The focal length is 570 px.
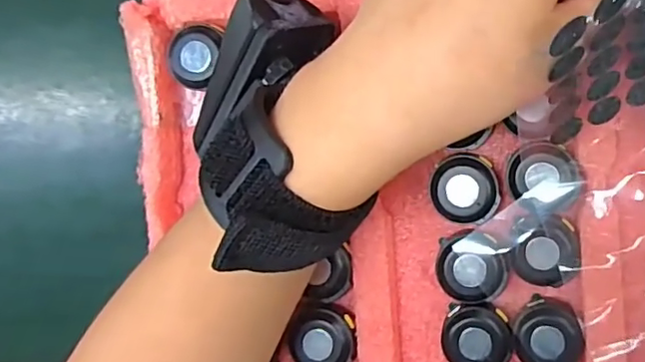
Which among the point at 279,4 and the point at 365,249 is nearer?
the point at 279,4

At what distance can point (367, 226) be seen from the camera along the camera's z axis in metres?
0.26

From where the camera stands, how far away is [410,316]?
264 millimetres

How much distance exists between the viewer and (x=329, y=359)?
0.875 ft

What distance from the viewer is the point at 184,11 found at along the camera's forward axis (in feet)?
0.89

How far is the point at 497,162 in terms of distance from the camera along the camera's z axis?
0.779ft

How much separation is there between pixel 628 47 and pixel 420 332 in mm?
158

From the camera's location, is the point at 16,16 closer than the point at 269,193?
No

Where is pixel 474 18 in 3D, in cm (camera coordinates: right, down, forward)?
(4.0, -4.3, 14.4)

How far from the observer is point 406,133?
0.504ft

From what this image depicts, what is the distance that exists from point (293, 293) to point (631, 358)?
13.8cm

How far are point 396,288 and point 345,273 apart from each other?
0.02 meters

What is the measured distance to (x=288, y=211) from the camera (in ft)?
0.56

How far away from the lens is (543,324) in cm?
23.2

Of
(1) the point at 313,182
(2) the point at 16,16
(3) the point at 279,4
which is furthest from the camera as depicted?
(2) the point at 16,16

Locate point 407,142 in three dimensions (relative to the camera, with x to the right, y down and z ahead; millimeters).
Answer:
(24, -10, 155)

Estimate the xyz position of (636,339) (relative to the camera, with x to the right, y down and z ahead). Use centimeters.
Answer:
(12.8, 6.6, 22.0)

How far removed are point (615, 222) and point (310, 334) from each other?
14.1 cm

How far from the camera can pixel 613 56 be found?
16.5 cm

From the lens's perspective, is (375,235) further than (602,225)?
Yes

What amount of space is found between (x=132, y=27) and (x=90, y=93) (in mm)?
60

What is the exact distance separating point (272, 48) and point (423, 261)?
0.382ft

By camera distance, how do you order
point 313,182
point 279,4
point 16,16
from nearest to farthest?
point 313,182 → point 279,4 → point 16,16
